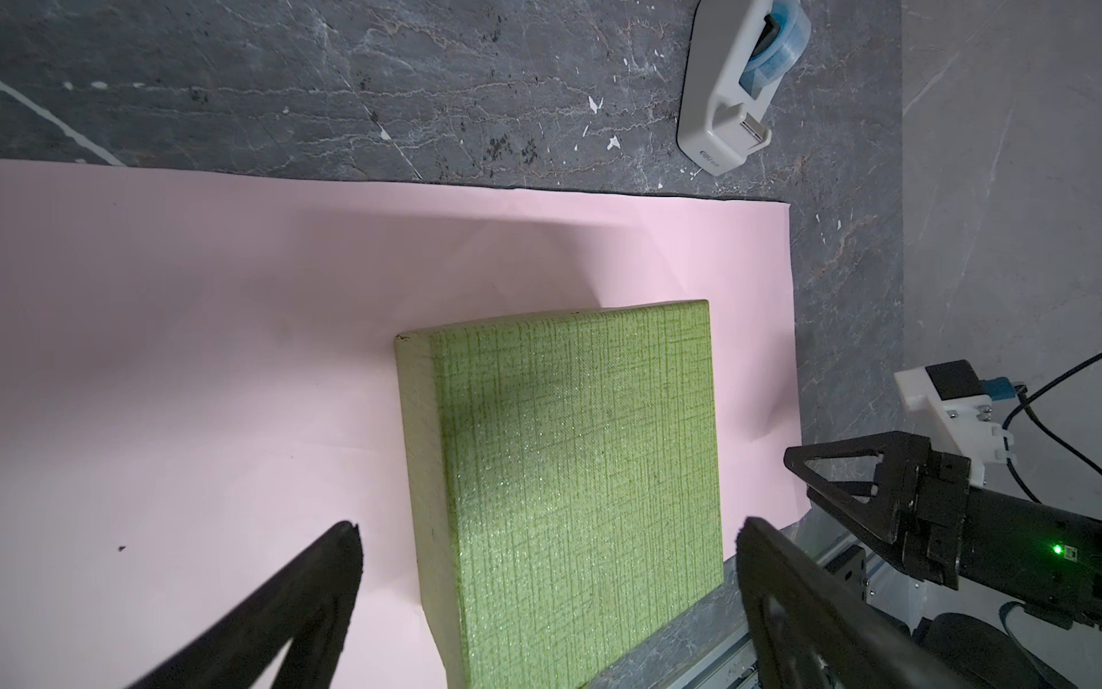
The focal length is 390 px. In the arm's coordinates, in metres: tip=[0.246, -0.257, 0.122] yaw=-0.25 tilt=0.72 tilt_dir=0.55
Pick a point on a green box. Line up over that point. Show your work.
Green box: at (572, 476)
Spot straight below the gripper: (490, 500)
Gap right in the picture ≈ 0.032 m
Gap up in the picture ≈ 0.001 m
Picture right, in the arm's axes = (cos(yaw), sin(yaw)) = (cos(-0.25), sin(-0.25)) = (0.969, -0.247)
Picture up, in the arm's axes = (-sin(yaw), cos(yaw)) = (0.247, 0.969)
Move = gap right * picture right + gap up * picture up = 0.032 * (0.969, -0.247) + 0.001 * (0.247, 0.969) = (0.031, -0.007) m
Target = tip + move = (0.246, -0.257) + (0.031, -0.007) = (0.277, -0.264) m
Length of the move = sqrt(0.031^2 + (-0.007)^2) = 0.032 m
Lined up before moving (within 0.02 m)? 0.032 >= 0.02, so no
